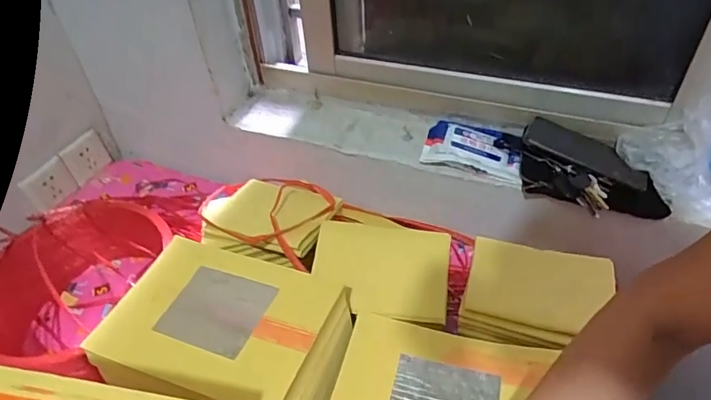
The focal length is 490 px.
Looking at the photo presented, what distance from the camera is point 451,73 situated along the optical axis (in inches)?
30.23

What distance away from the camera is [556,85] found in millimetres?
692

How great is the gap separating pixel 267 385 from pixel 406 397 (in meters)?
0.143

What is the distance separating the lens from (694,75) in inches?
23.25

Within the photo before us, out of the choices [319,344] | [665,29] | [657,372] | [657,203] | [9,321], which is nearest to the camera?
[657,372]

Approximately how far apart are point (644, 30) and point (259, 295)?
2.529ft

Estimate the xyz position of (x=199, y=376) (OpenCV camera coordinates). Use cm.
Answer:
(-14.9, 16.9, 47.2)

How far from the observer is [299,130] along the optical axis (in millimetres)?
845

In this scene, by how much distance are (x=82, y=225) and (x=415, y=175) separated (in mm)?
525

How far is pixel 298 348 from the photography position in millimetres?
487

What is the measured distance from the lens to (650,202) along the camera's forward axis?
63.7cm

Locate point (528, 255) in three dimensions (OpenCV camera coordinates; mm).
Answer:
(213, 68, 606)

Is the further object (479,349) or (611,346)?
(479,349)

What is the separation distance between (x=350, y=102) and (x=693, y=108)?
507 mm

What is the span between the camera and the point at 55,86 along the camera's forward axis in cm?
98.1

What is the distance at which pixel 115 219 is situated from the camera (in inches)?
30.24

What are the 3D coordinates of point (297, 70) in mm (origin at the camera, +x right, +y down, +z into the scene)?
(-108, -239, 908)

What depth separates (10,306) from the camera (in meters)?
0.731

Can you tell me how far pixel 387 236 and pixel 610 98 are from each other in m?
0.363

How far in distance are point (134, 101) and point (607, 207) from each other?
0.839 m

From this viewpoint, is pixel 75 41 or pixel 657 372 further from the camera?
pixel 75 41

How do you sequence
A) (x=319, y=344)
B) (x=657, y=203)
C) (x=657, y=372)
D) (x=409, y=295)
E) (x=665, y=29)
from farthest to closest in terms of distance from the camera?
(x=665, y=29) → (x=657, y=203) → (x=409, y=295) → (x=319, y=344) → (x=657, y=372)

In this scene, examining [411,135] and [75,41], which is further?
[75,41]
